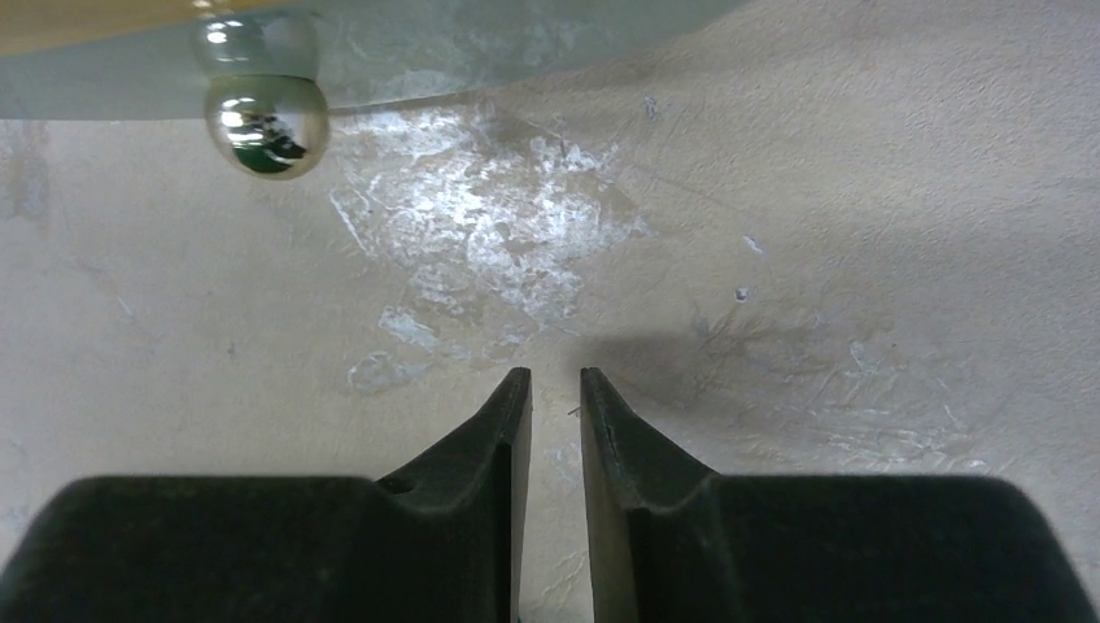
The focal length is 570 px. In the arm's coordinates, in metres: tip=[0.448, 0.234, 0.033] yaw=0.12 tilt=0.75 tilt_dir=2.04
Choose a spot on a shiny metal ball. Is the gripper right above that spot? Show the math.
Shiny metal ball: pixel (265, 109)
Spot straight below the gripper: (574, 359)
Gap right in the picture ≈ -0.041 m
Gap up in the picture ≈ 0.063 m
Picture right, in the arm's axes = (cos(yaw), sin(yaw)) = (cos(0.12), sin(0.12)) = (0.993, 0.120)
Picture up, in the arm's axes = (-sin(yaw), cos(yaw)) = (-0.120, 0.993)
Move = gap right × picture right + gap up × picture up = -0.041 × (0.993, 0.120) + 0.063 × (-0.120, 0.993) = (-0.048, 0.058) m
New position = tip + move = (0.448, 0.234) + (-0.048, 0.058) = (0.400, 0.292) m
Distance to move = √((-0.048)² + 0.058²) = 0.075 m
Lined up (within 0.02 m)? 0.075 ≥ 0.02, so no
